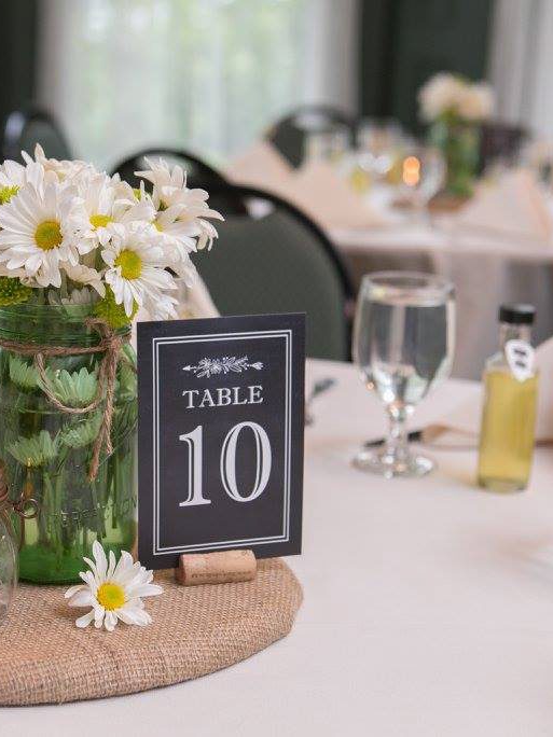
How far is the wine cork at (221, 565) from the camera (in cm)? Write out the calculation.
Edge pixels: (177, 571), (257, 564)
Actual size ≈ 5.8 cm
Size in the image = sqrt((257 - 177)^2 + (571 - 564)^2) = 80 px
Focal length ≈ 1260 px
Distance = focal length * actual size / size in the image = 1260 * 5.8 / 80 = 91.3 cm
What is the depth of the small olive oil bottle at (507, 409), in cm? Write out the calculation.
Edge pixels: (516, 303), (502, 492)
Actual size ≈ 17.8 cm
Size in the image = sqrt((516 - 502)^2 + (492 - 303)^2) = 190 px
Distance = focal length * actual size / size in the image = 1260 * 17.8 / 190 = 118.0 cm
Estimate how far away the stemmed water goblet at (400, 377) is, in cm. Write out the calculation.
Edge pixels: (408, 272), (395, 476)
Actual size ≈ 19.7 cm
Size in the image = sqrt((408 - 395)^2 + (476 - 272)^2) = 204 px
Distance = focal length * actual size / size in the image = 1260 * 19.7 / 204 = 121.7 cm
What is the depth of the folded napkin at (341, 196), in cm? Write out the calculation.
Edge pixels: (308, 161), (374, 227)
Actual size ≈ 22.5 cm
Size in the image = sqrt((374 - 308)^2 + (227 - 161)^2) = 93 px
Distance = focal length * actual size / size in the image = 1260 * 22.5 / 93 = 304.8 cm
